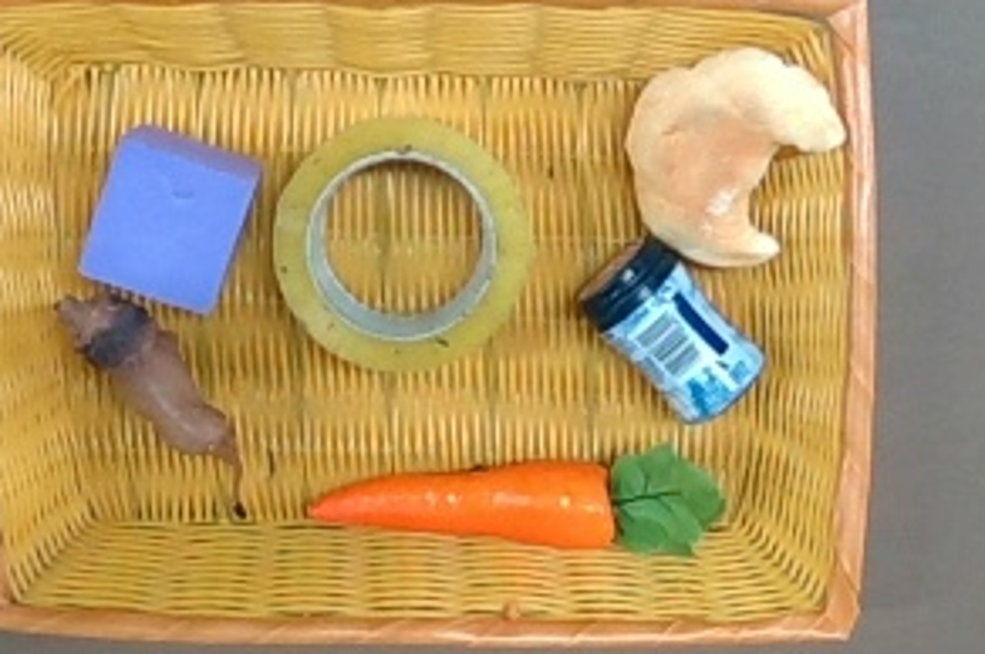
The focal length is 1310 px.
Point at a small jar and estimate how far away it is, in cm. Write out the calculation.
Pixel: (672, 338)
Endpoints: (611, 267), (737, 399)
Span in the image = √((737 − 611)² + (399 − 267)²) = 182 px
Real span ≈ 8.1 cm
Distance from the camera = focal length × real span / span in the image = 1310 × 8.1 / 182 = 58.3 cm
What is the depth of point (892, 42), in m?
0.606
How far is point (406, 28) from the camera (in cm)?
55.8
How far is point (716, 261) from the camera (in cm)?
58.6
